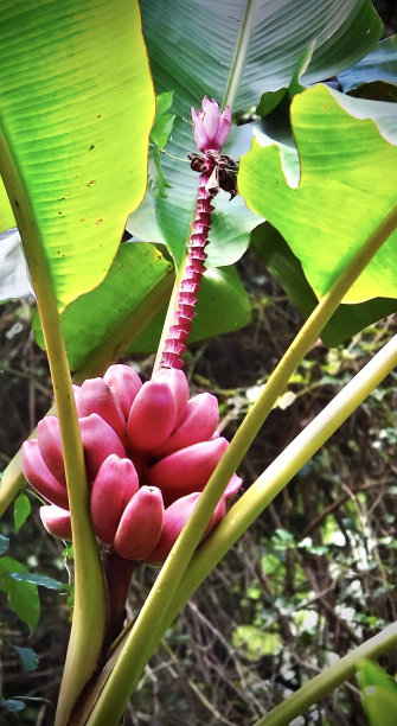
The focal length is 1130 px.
Of the green banana leaf located at (114, 306) and the flowering stalk, the more remote from the camera is the green banana leaf.
The length of the flowering stalk is about 0.265 m.
The breadth of the pink banana bunch is about 0.193 m.
The straight-line distance between the flowering stalk located at (200, 224) and the green banana leaf located at (114, 306) is 0.304 m.
